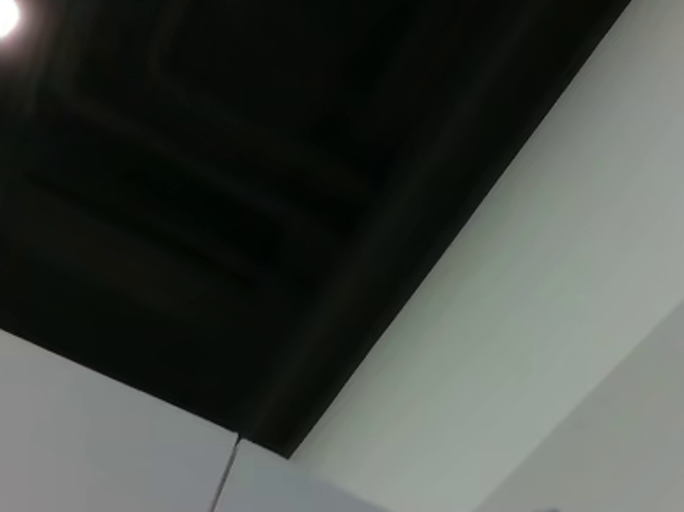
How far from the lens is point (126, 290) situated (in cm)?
385.9

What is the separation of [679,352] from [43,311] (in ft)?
10.065

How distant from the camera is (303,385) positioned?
11.864ft

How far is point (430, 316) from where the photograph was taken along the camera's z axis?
2759 millimetres

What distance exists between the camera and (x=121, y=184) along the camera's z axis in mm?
3571

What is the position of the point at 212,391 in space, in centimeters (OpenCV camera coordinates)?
(-48.5, 50.9, 402.0)

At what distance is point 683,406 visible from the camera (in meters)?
1.328

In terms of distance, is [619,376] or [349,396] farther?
[349,396]

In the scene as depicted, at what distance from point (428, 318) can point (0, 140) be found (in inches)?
65.55

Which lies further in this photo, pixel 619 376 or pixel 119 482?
pixel 619 376

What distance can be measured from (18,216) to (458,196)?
64.68 inches

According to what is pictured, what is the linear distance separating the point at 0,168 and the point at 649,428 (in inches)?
110.87

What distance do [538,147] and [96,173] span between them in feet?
5.296

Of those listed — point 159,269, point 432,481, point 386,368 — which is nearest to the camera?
point 432,481

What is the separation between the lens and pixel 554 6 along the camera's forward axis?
2.637m

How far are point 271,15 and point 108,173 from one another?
870 mm

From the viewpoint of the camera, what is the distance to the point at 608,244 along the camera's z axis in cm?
179.0

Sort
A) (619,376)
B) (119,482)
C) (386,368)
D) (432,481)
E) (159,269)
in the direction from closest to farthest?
(119,482) < (619,376) < (432,481) < (386,368) < (159,269)

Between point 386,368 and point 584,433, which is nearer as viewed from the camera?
point 584,433

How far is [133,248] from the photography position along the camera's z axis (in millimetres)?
3726

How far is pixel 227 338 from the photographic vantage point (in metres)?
3.843

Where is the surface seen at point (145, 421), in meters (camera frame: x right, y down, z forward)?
(-0.189, 0.159, 1.033)

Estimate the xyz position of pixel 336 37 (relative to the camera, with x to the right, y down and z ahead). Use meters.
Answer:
(-0.014, -0.606, 3.010)
